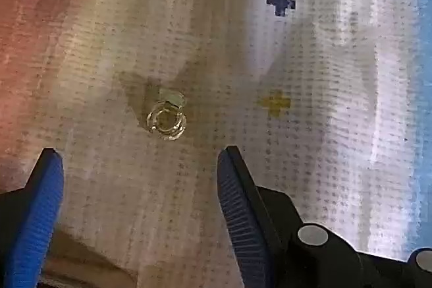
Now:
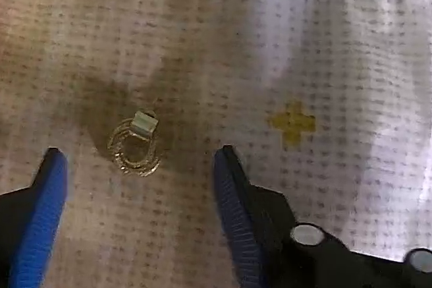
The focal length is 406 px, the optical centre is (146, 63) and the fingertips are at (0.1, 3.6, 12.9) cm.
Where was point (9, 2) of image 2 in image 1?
[73, 19]
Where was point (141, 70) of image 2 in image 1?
[171, 70]
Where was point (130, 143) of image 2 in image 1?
[164, 116]
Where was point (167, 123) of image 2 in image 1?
[189, 105]
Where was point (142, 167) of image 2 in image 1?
[172, 133]
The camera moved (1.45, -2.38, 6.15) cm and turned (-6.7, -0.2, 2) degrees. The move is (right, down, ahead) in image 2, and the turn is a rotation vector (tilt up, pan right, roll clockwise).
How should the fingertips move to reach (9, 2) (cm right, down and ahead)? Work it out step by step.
Same point in image 1: (73, 19)
Lens distortion: too large to triangulate
Estimated depth ~ 15.6 cm
Right of the camera ~ -5.5 cm
Down from the camera ~ -2.4 cm
From the fingertips = (right, down, depth) - fingertips = (-5.5, -2.4, 15.6) - (0.1, 3.6, 12.9) = (-5.6, -6.0, 2.7) cm
If I closed now, would that point be between the fingertips? no
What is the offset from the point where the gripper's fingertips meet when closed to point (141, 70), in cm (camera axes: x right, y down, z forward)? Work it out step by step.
Same point in image 1: (171, 70)
Lens distortion: small
With the camera's turn undone = (171, 70) rotated by (6.7, 0.2, -2) degrees = (172, 21)
Parallax in y = 21 - 70 = -49 px
Pixels from centre = 21 - 63 = -42 px
Depth = (focal length * move down - pixels from centre * move ahead) / parallax = (406 * (-2.38) - (-42) * 6.15) / (-49) = (-966.28 - (-258.3)) / (-49) = -707.98 / (-49) = 14.4 cm
Right of the camera = (x - centre x) * depth / focal length = (141 - 146) * 14.4 / 406 = -0.2 cm
Down from the camera = (y - centre y) * depth / focal length = (70 - 63) * 14.4 / 406 = 0.2 cm
From the fingertips = (right, down, depth) - fingertips = (-0.2, 0.2, 14.4) - (0.1, 3.6, 12.9) = (-0.3, -3.4, 1.5) cm
If I closed now, would that point be between the fingertips? no
